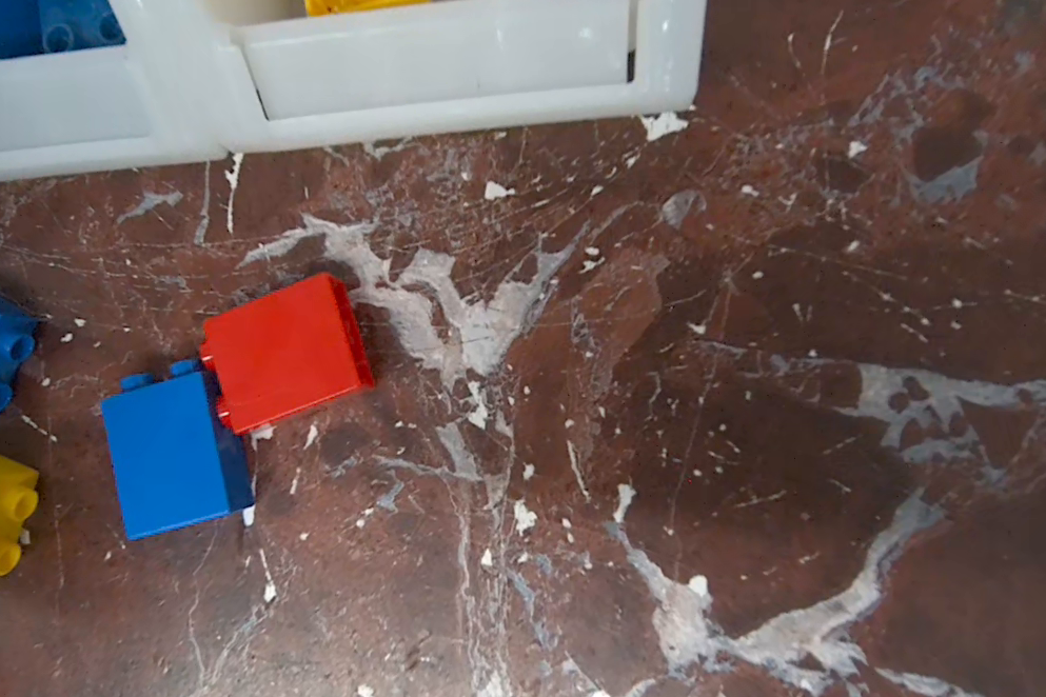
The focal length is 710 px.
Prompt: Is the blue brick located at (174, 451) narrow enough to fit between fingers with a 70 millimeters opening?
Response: Yep.

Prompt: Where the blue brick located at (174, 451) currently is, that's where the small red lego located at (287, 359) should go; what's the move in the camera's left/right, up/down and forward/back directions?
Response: 32 millimeters to the left, 24 millimeters down, 3 millimeters forward.

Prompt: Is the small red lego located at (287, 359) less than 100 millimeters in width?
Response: Yep.

